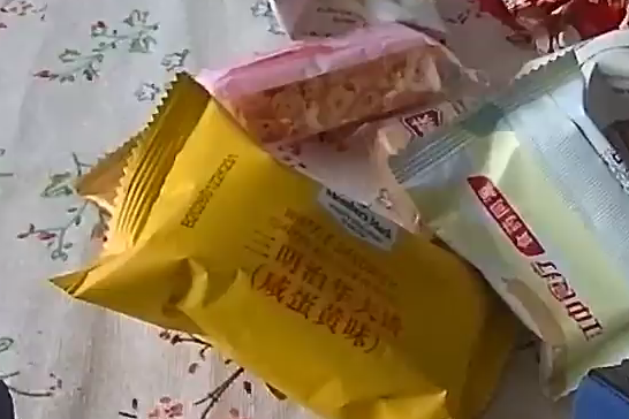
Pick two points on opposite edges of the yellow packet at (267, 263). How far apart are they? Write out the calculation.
Actual span ~ 11.5 cm
Edge pixels: (120, 180), (493, 391)
Span in the image = sqrt((493 - 120)**2 + (391 - 180)**2) = 429 px
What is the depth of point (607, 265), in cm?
22.6
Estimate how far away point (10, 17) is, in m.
0.35
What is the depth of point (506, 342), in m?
0.23
